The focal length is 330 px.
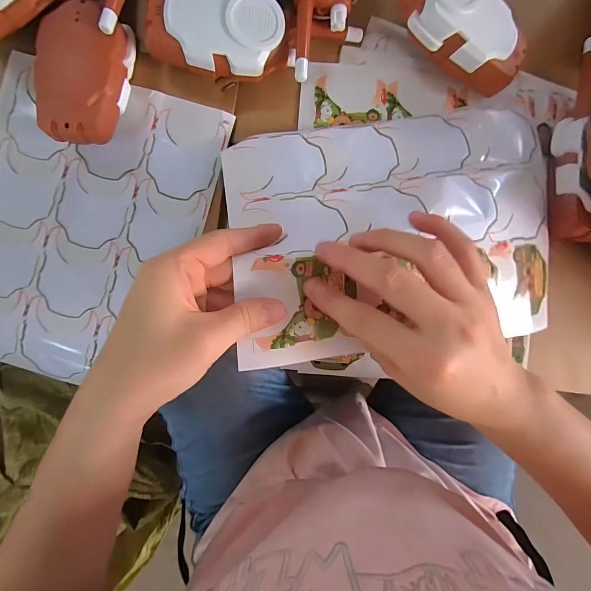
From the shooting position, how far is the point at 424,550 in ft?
0.65

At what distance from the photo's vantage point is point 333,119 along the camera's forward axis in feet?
0.88

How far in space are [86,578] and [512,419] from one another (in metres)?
0.28

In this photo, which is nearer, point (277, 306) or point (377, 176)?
point (277, 306)

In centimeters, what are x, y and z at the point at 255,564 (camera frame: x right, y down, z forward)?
(-2.4, 15.3, 20.3)

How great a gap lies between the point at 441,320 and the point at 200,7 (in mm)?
270

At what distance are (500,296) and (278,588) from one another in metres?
0.24

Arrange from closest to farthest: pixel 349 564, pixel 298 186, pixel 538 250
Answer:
pixel 349 564, pixel 298 186, pixel 538 250

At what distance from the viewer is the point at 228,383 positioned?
332 mm

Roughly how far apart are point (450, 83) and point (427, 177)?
98 mm

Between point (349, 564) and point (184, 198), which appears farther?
point (184, 198)

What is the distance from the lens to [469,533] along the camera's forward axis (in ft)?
0.71

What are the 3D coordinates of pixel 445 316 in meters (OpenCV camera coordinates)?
(0.076, 0.009, 0.176)

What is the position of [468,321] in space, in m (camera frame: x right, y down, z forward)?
(0.088, 0.012, 0.176)

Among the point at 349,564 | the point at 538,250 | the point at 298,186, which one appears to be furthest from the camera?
the point at 538,250

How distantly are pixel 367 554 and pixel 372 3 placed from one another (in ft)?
1.30

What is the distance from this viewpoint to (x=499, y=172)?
26.1cm

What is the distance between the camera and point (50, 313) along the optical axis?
0.27 metres

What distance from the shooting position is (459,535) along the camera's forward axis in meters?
0.21

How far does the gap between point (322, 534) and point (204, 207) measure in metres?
0.24

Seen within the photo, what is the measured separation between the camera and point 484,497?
15.50 inches

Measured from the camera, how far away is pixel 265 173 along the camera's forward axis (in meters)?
0.25

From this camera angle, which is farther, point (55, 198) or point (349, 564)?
point (55, 198)
